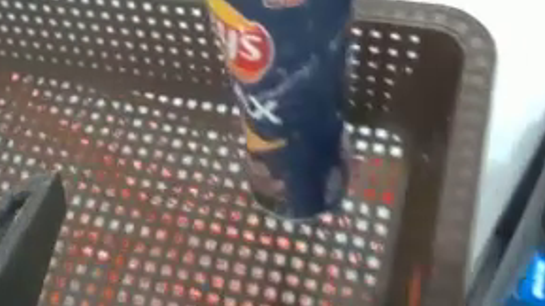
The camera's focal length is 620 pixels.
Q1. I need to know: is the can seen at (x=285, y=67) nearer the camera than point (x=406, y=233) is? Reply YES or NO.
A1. YES

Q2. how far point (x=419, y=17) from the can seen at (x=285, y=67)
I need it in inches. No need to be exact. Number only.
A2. 5

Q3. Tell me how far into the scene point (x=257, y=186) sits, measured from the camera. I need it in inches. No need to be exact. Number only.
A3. 13

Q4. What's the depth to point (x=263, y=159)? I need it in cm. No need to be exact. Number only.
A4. 30

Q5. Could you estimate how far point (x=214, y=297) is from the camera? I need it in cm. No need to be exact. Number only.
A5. 35

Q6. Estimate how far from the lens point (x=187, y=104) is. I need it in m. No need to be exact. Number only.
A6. 0.42

